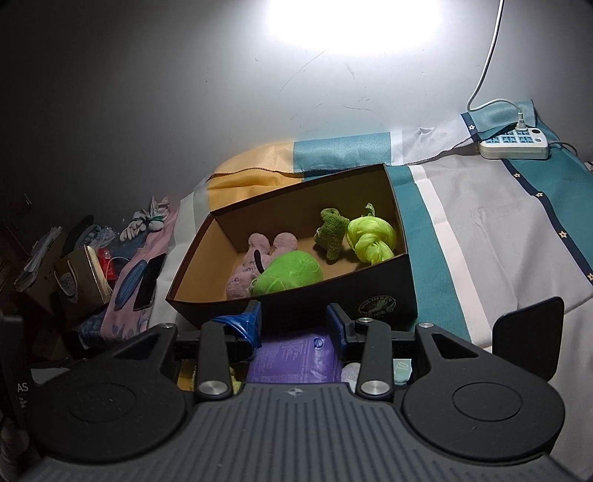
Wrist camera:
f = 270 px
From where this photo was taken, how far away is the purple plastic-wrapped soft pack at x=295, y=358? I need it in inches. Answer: 10.5 inches.
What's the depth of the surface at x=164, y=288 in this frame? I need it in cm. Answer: 51.0 centimeters.
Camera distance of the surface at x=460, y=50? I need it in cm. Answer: 43.6 centimeters.
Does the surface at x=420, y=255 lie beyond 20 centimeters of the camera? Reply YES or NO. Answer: YES.
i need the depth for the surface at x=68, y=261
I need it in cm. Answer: 63.3 centimeters.
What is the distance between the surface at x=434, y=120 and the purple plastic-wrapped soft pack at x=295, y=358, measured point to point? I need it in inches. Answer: 23.8 inches.
